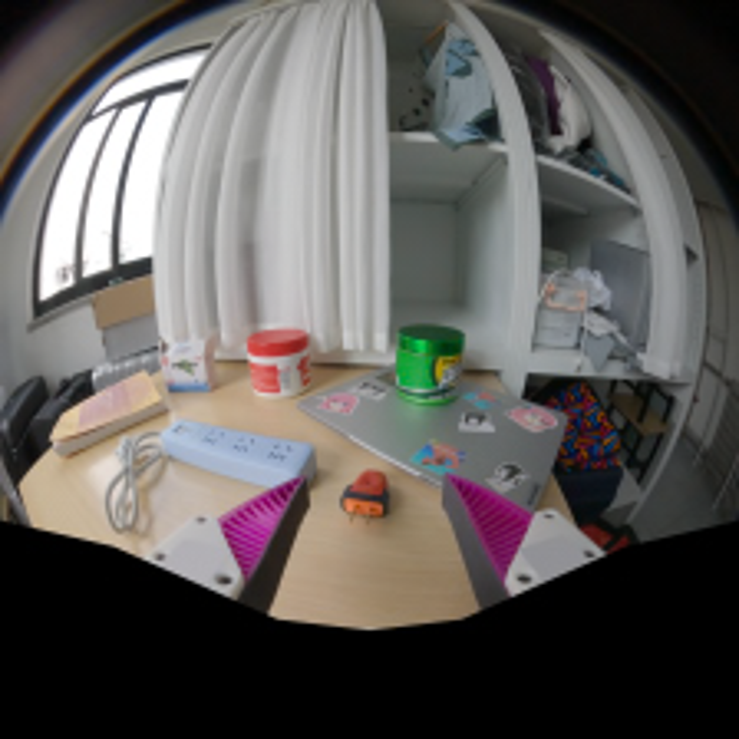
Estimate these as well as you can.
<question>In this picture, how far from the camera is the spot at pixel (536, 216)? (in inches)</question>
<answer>15.7in.</answer>
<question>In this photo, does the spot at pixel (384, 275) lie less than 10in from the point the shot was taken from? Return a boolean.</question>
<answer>False</answer>
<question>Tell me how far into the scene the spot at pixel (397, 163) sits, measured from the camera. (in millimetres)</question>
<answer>538mm.</answer>
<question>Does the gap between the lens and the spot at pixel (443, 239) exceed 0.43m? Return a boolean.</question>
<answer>True</answer>
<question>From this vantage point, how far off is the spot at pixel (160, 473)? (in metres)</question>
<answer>0.240m.</answer>
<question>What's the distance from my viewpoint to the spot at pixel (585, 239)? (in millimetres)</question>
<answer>653mm.</answer>
